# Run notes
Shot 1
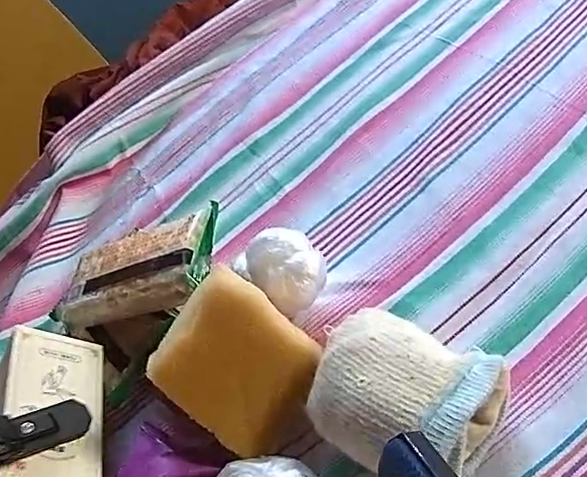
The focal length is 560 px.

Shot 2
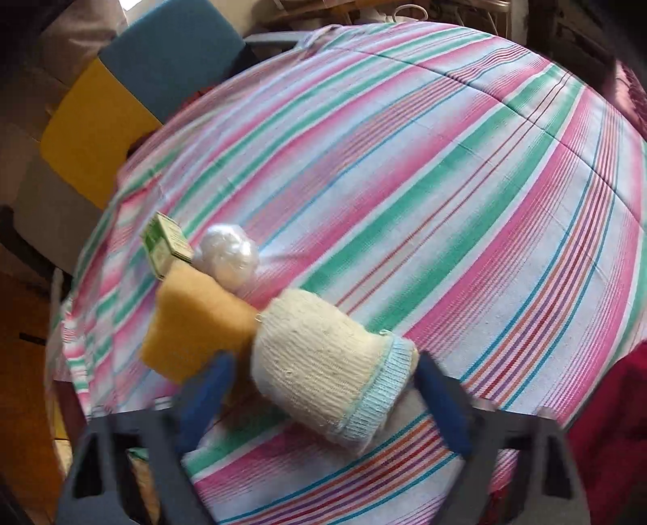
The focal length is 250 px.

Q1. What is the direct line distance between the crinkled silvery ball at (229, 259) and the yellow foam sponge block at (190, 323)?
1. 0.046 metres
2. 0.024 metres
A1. 1. 0.046 metres

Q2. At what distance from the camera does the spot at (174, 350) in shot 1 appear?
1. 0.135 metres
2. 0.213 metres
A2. 2. 0.213 metres

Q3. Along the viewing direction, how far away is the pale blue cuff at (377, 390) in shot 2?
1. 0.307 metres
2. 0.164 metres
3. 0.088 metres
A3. 3. 0.088 metres

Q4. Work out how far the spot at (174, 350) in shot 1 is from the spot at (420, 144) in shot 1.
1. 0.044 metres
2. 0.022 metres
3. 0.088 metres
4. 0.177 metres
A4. 4. 0.177 metres

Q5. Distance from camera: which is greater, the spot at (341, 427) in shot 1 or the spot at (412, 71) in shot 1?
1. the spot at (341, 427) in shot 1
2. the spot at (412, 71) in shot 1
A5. 2. the spot at (412, 71) in shot 1

